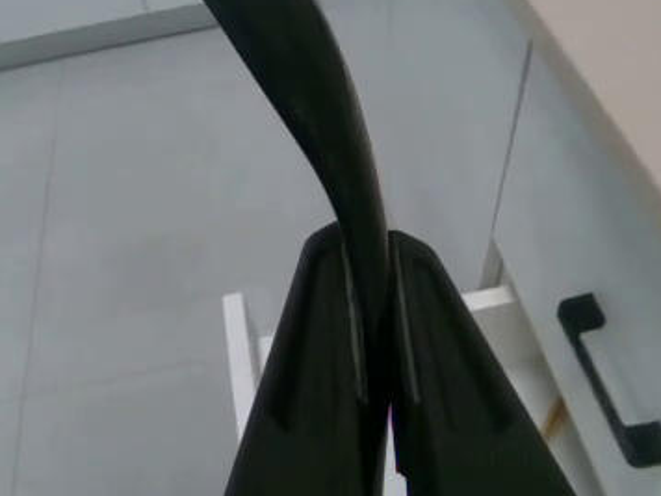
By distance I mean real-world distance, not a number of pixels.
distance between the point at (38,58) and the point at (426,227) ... 138 cm
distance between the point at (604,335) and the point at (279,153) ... 112 cm
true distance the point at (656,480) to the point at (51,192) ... 141 cm
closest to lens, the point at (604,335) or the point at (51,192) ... the point at (604,335)
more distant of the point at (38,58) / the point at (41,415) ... the point at (38,58)
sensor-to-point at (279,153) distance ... 141 cm
